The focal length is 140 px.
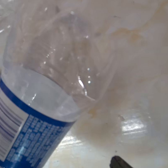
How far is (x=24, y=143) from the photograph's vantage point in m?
0.071

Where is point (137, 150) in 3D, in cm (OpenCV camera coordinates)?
(4.1, 5.2, 13.3)

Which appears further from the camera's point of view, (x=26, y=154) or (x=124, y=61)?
(x=124, y=61)

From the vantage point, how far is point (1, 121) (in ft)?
0.224

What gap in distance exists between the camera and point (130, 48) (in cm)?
12.0

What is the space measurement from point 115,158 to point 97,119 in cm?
3.4

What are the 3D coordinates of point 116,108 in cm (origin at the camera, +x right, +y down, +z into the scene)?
(2.5, 1.9, 12.7)

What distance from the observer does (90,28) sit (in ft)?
0.382

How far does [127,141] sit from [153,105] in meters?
0.034

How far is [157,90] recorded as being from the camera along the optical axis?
126 mm

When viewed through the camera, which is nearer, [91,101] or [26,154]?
[26,154]

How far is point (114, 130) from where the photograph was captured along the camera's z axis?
0.425 feet

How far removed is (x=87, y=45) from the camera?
0.118m

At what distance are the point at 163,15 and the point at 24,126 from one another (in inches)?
4.61

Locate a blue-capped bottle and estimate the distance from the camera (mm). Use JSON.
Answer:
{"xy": [27, 126], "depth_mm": 68}

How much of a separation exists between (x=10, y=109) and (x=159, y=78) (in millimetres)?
110

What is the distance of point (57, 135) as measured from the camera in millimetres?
77
